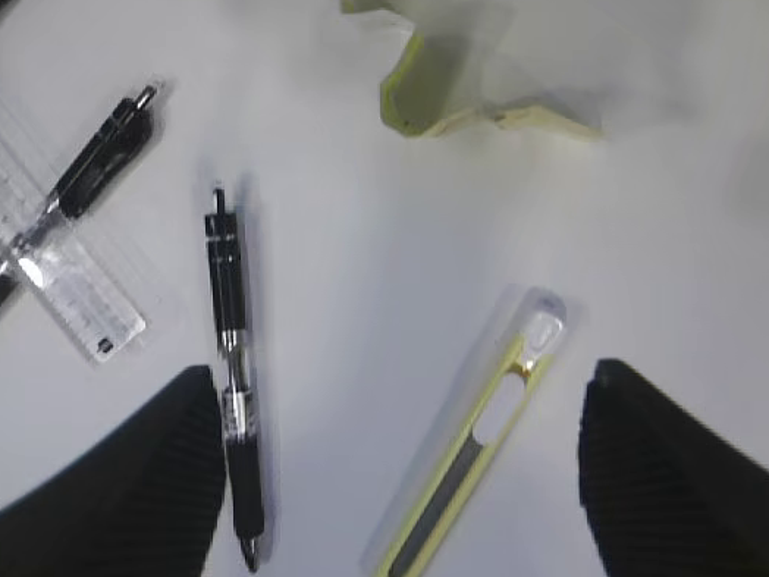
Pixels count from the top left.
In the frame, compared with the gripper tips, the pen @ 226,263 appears higher.
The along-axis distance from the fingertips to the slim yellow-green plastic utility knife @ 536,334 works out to 11.1 cm.
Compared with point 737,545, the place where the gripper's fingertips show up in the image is higher.
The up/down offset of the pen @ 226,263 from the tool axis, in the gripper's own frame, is 4.4 cm down.
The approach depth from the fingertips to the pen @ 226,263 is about 13.3 cm.
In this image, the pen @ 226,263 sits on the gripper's left.
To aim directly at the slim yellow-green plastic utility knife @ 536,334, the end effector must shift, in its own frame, down.
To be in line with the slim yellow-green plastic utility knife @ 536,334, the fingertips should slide 5.0 cm right.
